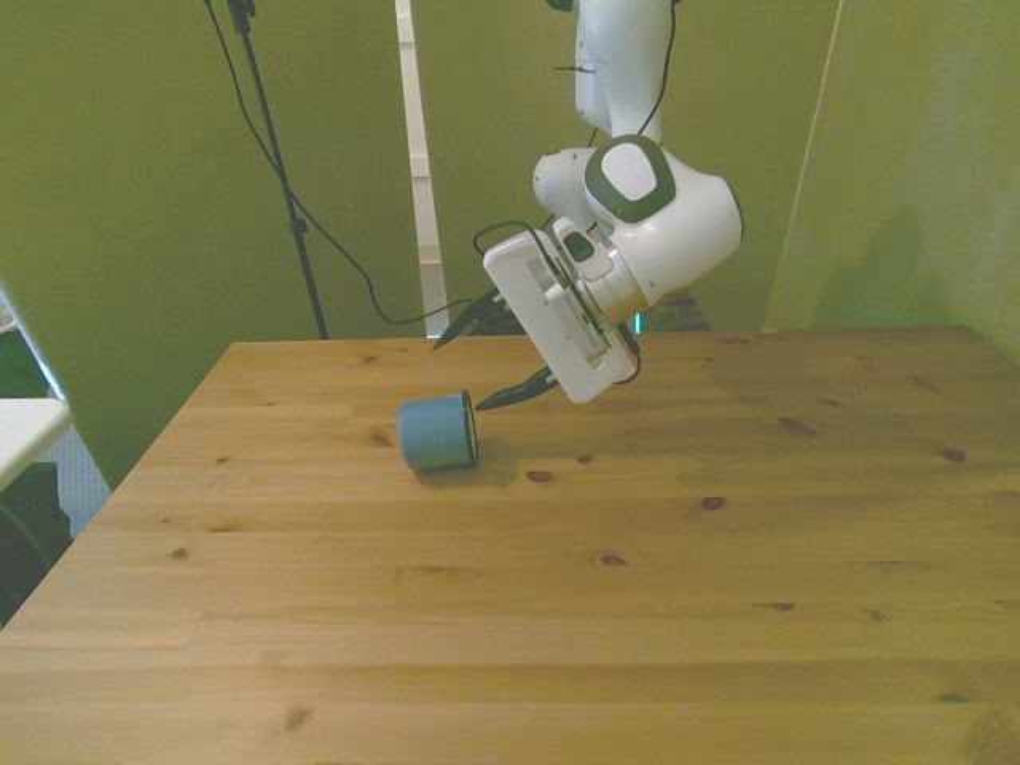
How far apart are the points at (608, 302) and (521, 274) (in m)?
0.094
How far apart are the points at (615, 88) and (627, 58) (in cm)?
3.9
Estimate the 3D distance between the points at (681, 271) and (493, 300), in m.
0.196
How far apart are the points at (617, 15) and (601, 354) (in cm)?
37.9
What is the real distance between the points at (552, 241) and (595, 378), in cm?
15.8
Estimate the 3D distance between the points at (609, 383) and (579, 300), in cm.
10.1
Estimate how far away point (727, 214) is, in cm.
61.9
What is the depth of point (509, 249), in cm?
64.8
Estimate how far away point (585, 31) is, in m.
0.729
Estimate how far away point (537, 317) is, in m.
0.674
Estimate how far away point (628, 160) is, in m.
0.644
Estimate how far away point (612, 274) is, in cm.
63.6
